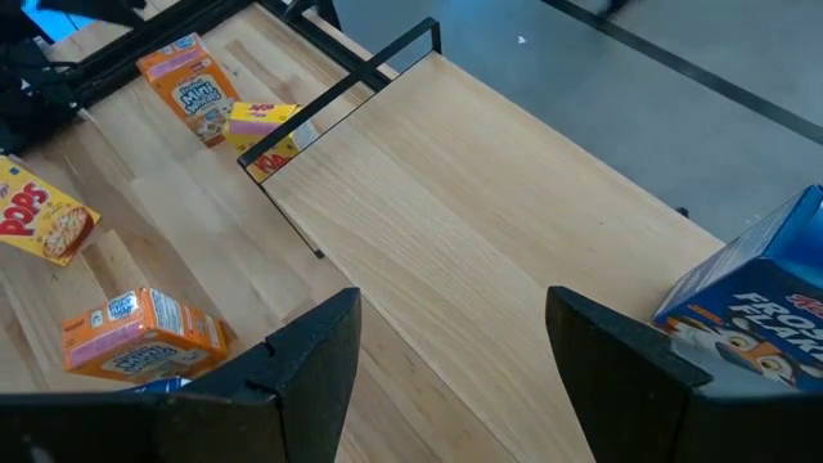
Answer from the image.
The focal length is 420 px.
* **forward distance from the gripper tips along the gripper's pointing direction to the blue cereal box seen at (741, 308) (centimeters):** 5.9
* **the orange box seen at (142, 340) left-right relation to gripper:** left
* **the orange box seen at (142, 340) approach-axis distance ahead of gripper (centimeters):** 18.0
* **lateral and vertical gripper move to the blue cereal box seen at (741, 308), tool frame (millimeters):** right 127, down 37
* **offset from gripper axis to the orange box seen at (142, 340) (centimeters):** left 23.0, down 13.9
